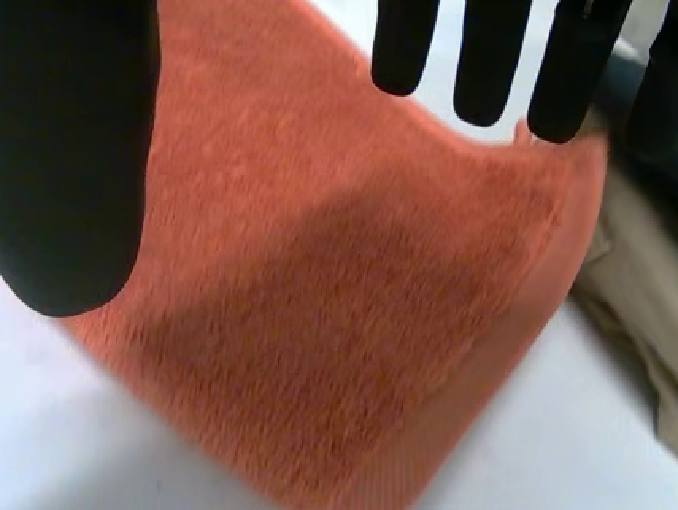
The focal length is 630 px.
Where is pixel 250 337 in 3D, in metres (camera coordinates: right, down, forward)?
(-0.027, 0.025, 0.195)

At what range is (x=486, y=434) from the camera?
20.4 centimetres

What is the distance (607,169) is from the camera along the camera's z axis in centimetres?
23.0

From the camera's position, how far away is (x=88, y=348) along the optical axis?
6.66 inches

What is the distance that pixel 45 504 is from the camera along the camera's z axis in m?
0.144

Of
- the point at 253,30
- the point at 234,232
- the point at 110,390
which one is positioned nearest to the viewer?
the point at 110,390

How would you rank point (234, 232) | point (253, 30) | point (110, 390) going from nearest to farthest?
point (110, 390) < point (234, 232) < point (253, 30)

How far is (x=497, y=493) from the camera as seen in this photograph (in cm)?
19.1

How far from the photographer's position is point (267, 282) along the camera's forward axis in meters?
0.202

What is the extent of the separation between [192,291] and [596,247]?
14.9cm

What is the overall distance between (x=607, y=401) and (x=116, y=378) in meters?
0.179

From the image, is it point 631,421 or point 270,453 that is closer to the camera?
point 270,453

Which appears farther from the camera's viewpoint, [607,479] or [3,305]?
[607,479]

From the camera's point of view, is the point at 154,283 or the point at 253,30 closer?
the point at 154,283

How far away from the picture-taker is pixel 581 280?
0.251m

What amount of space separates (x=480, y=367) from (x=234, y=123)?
129mm

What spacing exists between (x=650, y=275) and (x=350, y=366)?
116 mm

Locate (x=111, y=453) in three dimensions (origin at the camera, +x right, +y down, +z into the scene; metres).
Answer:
(-0.055, 0.048, 0.156)

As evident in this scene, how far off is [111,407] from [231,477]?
0.035 m

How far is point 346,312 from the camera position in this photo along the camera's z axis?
0.206 metres

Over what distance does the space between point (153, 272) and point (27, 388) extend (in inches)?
1.99

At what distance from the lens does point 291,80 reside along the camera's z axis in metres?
0.271

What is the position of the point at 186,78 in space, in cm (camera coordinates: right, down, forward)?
(-5.9, -6.9, 25.2)
